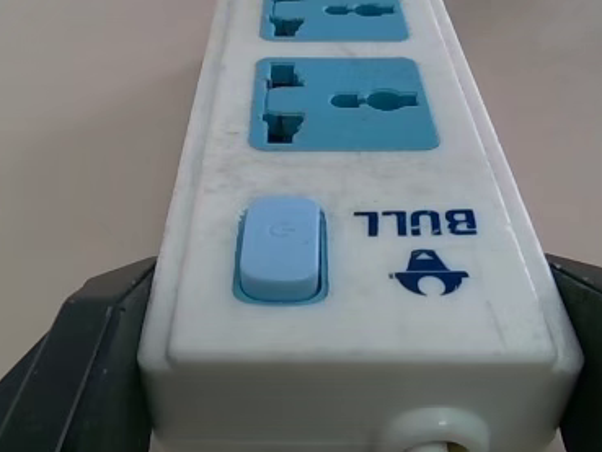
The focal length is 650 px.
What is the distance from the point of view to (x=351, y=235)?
0.091 meters

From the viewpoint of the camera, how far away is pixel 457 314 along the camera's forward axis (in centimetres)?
8.1

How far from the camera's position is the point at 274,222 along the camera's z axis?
0.288ft

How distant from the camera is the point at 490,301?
8.2 centimetres

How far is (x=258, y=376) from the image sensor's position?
78 millimetres

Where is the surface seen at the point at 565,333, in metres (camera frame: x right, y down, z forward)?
(0.032, 0.013, 0.079)

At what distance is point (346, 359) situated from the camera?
0.077 metres

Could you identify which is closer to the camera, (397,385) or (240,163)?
(397,385)

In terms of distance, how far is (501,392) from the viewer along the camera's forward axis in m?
0.080

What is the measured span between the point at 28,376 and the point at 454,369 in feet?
0.157

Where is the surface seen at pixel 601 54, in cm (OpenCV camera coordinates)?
(9.0, -5.1, 19.3)

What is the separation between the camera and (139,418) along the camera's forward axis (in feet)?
0.262

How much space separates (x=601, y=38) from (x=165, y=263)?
0.561 ft

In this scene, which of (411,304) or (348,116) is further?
(348,116)

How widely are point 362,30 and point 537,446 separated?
0.288 feet

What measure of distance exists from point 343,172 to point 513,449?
0.152ft

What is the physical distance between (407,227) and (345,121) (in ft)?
0.090

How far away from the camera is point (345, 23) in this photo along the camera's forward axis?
0.451 feet

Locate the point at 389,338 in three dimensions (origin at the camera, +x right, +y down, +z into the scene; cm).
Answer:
(1.1, 1.4, 7.8)

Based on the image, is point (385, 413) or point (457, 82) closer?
point (385, 413)
